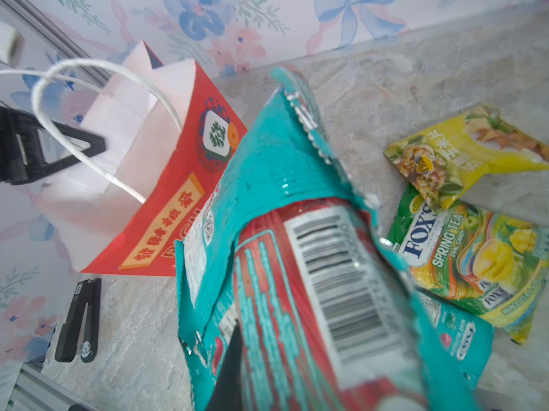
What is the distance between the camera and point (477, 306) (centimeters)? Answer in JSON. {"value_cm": 28.3}
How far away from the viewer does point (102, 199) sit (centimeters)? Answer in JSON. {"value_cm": 25.9}
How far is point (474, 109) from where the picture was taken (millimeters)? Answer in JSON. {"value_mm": 359}
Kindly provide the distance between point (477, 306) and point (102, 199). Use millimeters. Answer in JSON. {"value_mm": 451}
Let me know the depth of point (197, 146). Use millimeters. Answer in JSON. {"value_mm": 198}
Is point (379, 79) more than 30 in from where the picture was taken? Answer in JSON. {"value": false}
